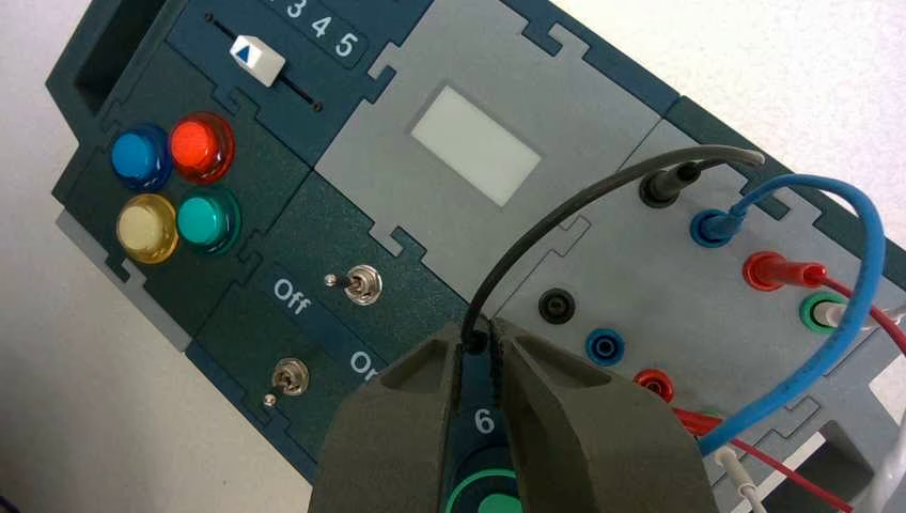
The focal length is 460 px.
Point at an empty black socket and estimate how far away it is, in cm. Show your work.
Pixel: (557, 305)
Endpoints: (539, 306), (575, 306)
Apparent size = 575 - 539 = 36 px
Real size ≈ 1.3 cm
Distance from the camera = focal length * real size / apparent size = 460 * 1.3 / 36 = 16.6 cm
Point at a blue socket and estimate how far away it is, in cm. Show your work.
Pixel: (605, 346)
Endpoints: (584, 347), (624, 347)
Apparent size = 624 - 584 = 40 px
Real size ≈ 1.4 cm
Distance from the camera = focal length * real size / apparent size = 460 * 1.4 / 40 = 16.1 cm
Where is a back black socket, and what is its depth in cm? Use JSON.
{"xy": [664, 189], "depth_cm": 15.5}
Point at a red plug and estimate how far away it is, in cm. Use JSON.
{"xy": [781, 270], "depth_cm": 14.3}
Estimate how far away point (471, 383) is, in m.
0.183
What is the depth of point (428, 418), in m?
0.077
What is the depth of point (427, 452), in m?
0.070
